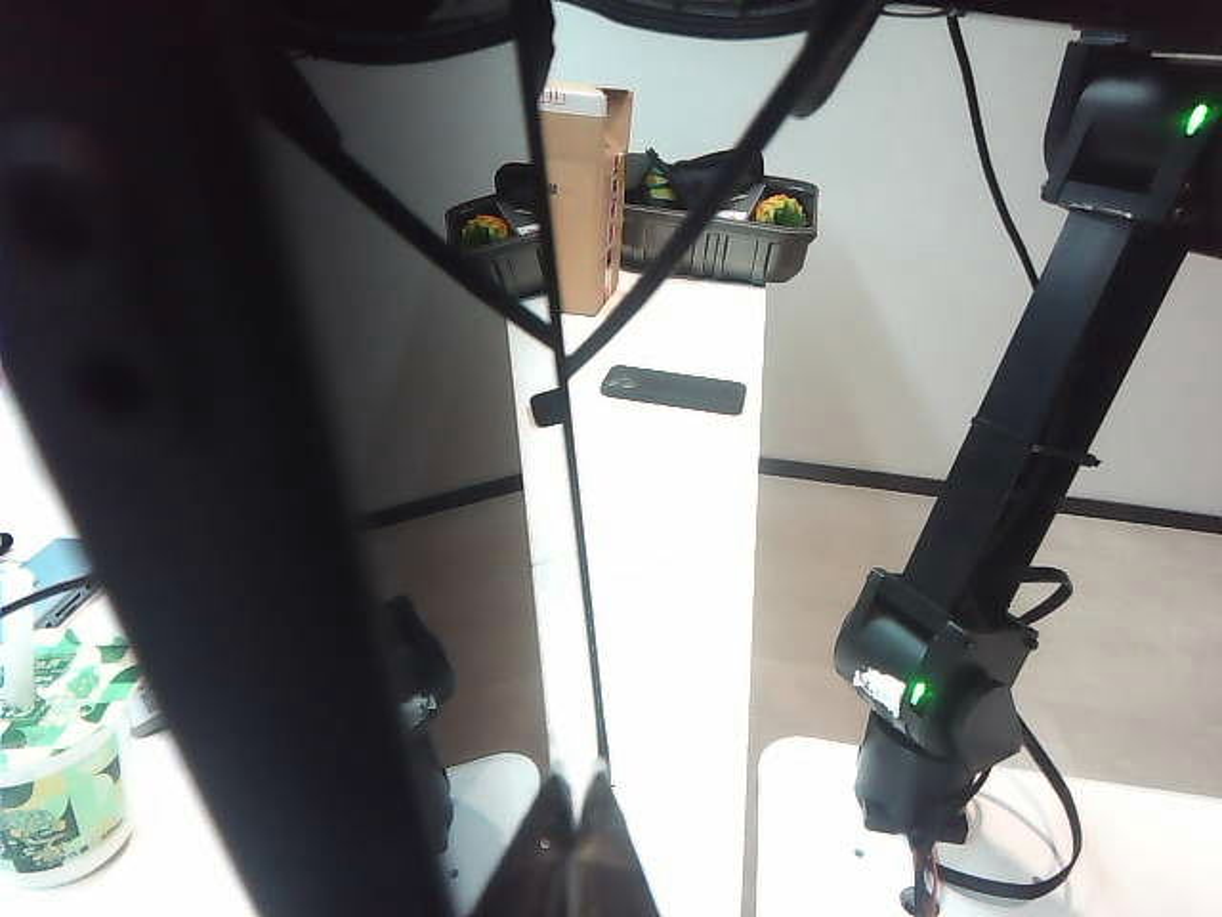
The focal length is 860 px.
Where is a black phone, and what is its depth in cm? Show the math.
Location: (655, 386)
Opposite edges: (604, 379), (744, 399)
Apparent size = sqrt((744 - 604)^2 + (399 - 379)^2) = 141 px
Physical size ≈ 16.3 cm
Depth = focal length * physical size / apparent size = 860 * 16.3 / 141 = 99.4 cm
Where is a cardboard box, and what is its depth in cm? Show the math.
Location: (587, 119)
Opposite edges: (585, 85), (585, 314)
Apparent size = 314 - 85 = 229 px
Physical size ≈ 30.0 cm
Depth = focal length * physical size / apparent size = 860 * 30.0 / 229 = 112.7 cm
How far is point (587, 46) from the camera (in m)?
1.866
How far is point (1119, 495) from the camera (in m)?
2.153
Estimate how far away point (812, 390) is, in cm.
223.2
